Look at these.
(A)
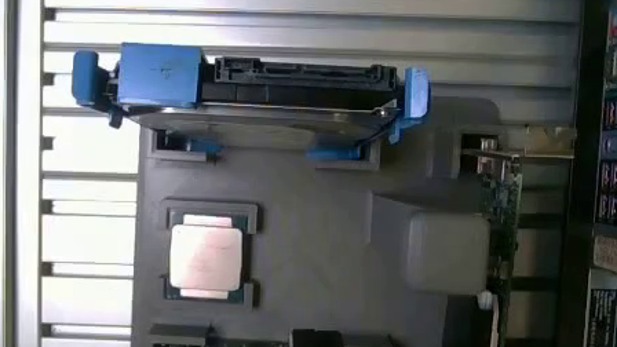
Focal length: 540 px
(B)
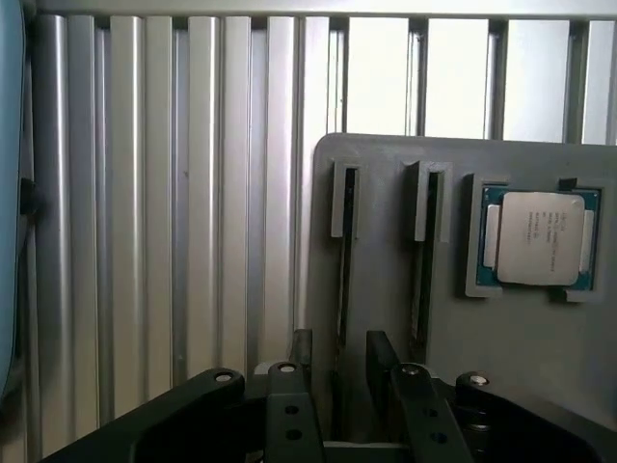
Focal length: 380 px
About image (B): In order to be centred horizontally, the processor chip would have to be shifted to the left.
